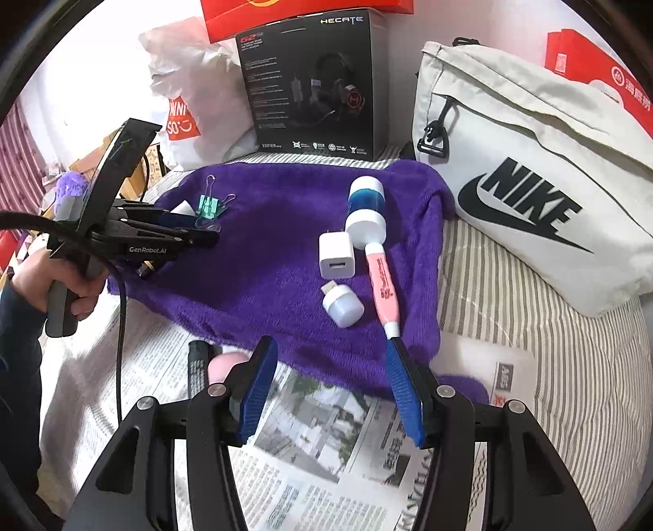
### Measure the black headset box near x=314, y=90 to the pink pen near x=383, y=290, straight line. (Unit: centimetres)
It's about 29.5 centimetres.

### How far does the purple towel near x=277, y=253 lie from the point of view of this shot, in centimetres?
Maybe 23.1 centimetres.

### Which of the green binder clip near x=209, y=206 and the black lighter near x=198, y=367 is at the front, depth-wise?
The black lighter is nearer the lens.

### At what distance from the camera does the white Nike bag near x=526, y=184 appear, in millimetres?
The white Nike bag near x=526, y=184 sits about 155 millimetres away.

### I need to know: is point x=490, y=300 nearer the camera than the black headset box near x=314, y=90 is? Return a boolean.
True

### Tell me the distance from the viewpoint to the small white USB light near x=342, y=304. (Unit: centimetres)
16.6 centimetres from the camera.

